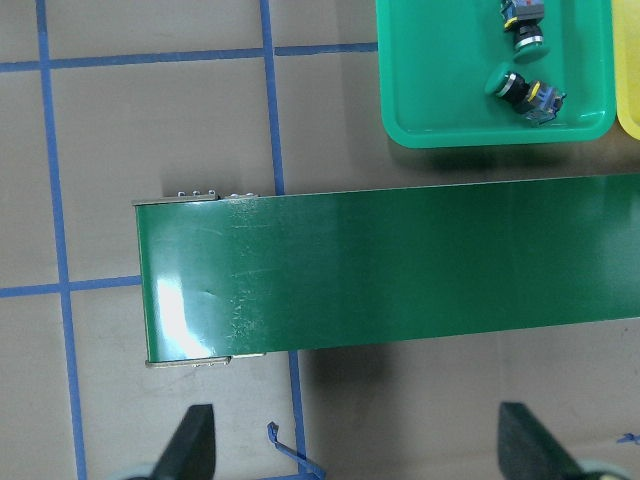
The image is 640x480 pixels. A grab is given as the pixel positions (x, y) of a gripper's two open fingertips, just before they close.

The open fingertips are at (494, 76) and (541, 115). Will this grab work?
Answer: No

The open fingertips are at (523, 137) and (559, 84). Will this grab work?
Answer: Yes

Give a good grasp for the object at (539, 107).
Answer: [[509, 116], [530, 77]]

